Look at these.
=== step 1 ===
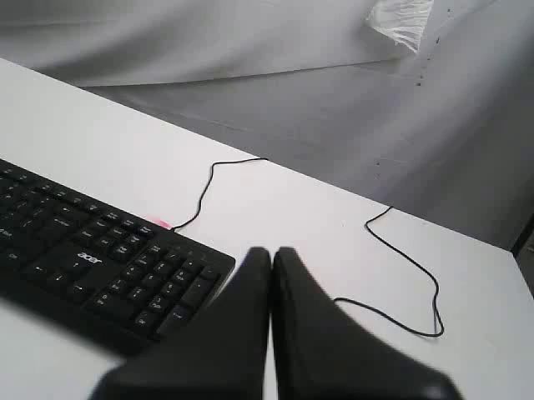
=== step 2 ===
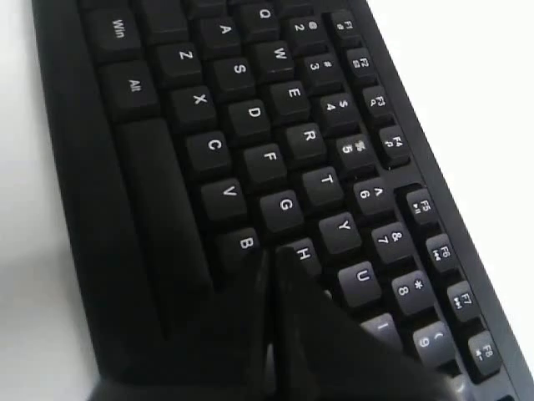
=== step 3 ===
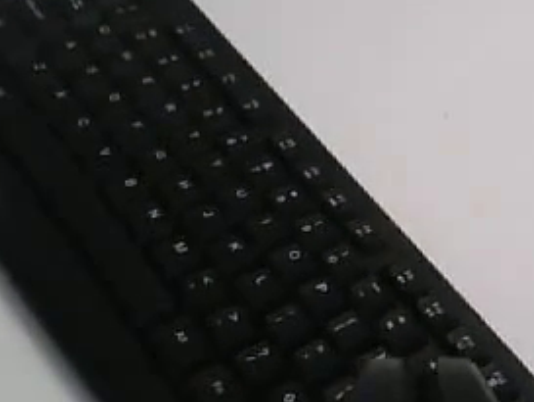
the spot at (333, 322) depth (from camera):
373 millimeters.
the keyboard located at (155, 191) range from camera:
403 millimeters.
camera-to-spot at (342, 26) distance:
558 millimeters.
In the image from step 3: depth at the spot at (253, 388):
347 millimeters.
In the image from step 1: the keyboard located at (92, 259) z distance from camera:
367 millimeters.
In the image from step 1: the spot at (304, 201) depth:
630 millimeters.
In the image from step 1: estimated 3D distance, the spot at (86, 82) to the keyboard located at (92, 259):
1164 millimeters.
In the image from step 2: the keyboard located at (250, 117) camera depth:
159 millimeters.
